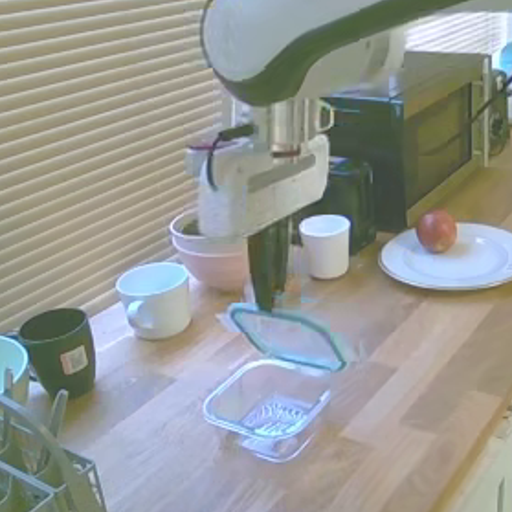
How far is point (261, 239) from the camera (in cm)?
72.5
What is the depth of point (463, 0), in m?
0.456
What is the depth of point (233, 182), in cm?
63.1
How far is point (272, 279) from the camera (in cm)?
74.4
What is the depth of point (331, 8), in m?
0.487
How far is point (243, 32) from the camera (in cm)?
51.8
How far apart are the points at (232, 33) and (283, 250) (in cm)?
27.5
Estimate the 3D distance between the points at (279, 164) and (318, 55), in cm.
20.4
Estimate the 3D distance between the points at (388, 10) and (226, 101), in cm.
25.1
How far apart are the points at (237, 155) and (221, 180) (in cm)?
2.7
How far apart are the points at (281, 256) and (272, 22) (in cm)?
29.1
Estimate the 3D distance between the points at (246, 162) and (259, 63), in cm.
13.4
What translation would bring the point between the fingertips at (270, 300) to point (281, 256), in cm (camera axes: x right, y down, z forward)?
1.3, -4.6, -1.7
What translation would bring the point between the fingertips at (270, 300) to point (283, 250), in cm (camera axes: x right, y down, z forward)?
1.5, -5.2, -1.5
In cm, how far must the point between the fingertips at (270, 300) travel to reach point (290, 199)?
11.2
